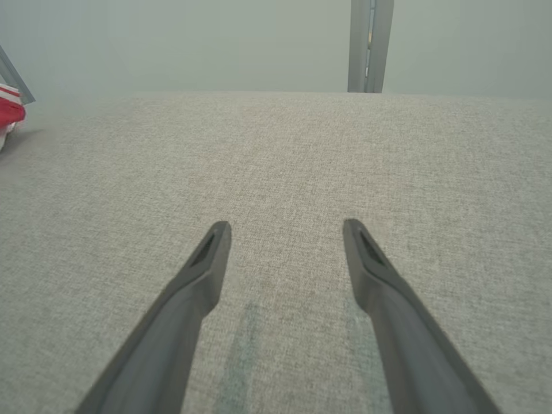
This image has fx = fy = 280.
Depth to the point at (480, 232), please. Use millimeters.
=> Approximately 151 mm.
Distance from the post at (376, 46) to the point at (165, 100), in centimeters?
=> Roughly 43.0 cm in a straight line.
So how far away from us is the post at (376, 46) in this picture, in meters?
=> 0.554 m, roughly.
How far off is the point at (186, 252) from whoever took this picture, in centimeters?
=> The camera is 16.2 cm from the point at (186, 252).
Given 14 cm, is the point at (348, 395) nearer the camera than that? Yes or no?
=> yes
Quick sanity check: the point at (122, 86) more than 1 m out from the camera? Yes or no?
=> no
